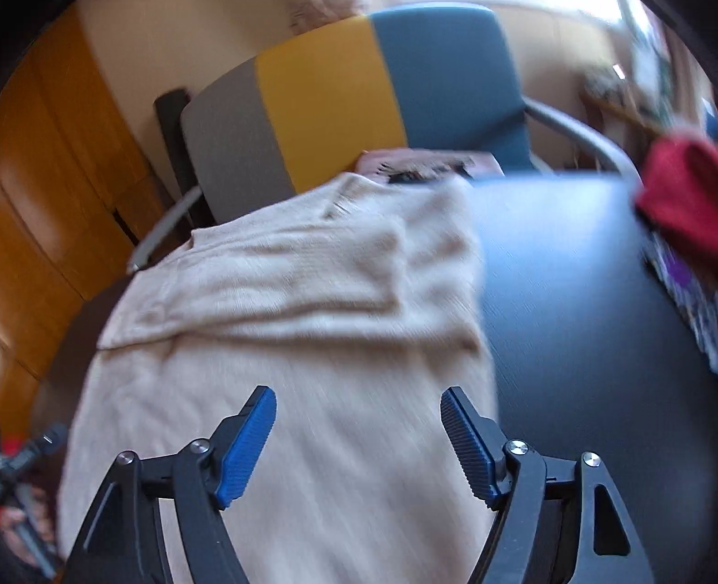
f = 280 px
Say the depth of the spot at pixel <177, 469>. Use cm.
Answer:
5.5 cm
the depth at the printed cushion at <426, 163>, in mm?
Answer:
694 mm
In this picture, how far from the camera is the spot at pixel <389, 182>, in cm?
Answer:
67.0 cm
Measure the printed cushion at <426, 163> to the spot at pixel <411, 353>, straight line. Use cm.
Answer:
65.9 cm
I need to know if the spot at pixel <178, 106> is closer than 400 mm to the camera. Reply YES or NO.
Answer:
NO
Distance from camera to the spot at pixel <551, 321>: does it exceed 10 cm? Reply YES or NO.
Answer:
YES
